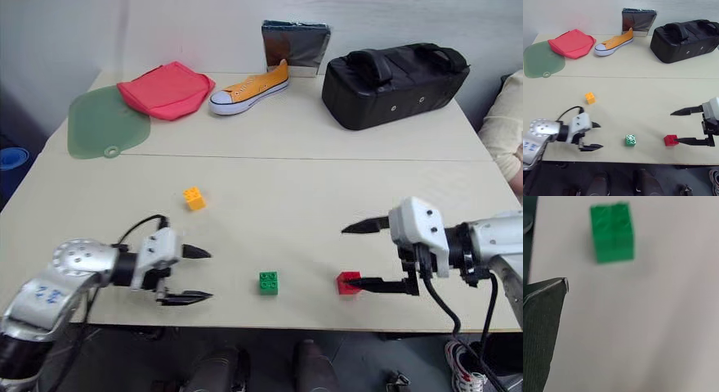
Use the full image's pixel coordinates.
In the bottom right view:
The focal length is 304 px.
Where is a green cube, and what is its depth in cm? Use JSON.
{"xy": [613, 232], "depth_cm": 21.2}
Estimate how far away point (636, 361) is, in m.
0.202
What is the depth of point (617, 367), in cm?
19.9
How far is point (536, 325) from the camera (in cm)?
7.5
